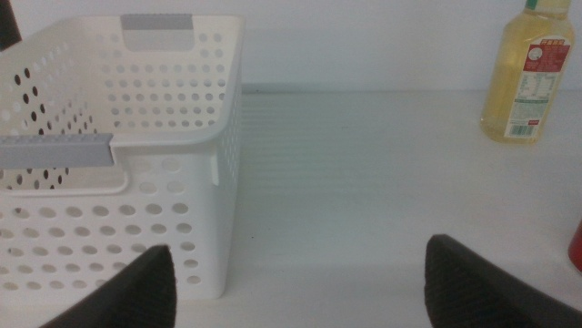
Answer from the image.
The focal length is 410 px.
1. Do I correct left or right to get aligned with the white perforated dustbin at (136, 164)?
Left.
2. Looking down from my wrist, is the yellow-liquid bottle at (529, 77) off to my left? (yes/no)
No.
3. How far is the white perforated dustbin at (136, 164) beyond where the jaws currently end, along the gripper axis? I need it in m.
About 0.116 m.
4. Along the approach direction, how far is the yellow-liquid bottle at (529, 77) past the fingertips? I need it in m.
About 0.352 m.
